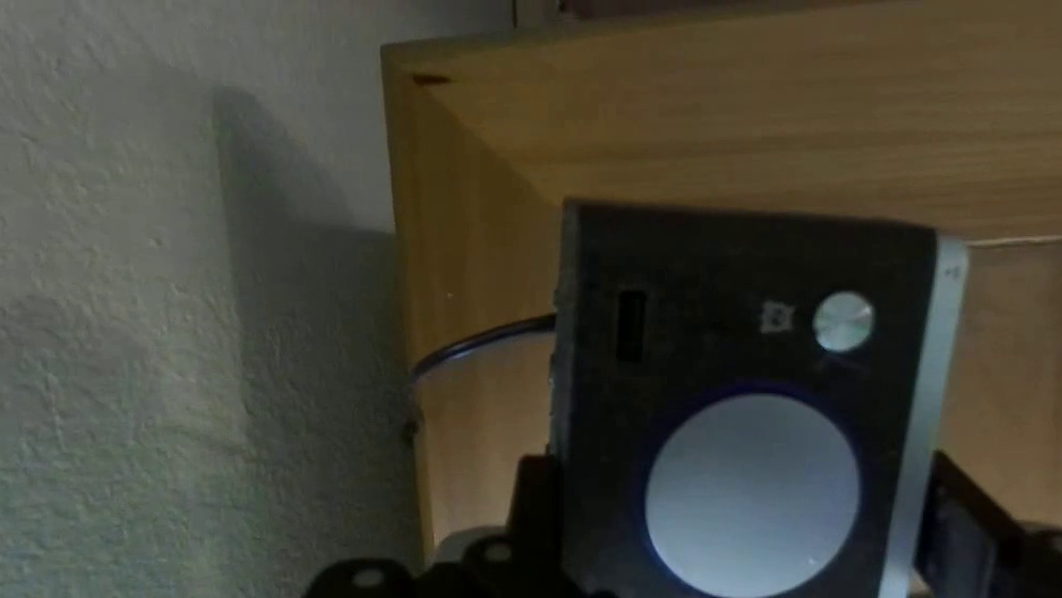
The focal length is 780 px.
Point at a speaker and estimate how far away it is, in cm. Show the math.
Pixel: (751, 492)
Opposite edges: (551, 429), (932, 452)
Span in the image = sqrt((932 - 551)^2 + (452 - 429)^2) = 382 px
Actual span ≈ 6.9 cm
Distance from the camera = focal length * actual span / span in the image = 780 * 6.9 / 382 = 14.1 cm
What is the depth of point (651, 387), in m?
0.141
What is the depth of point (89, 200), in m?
0.249
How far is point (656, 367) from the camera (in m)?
0.140
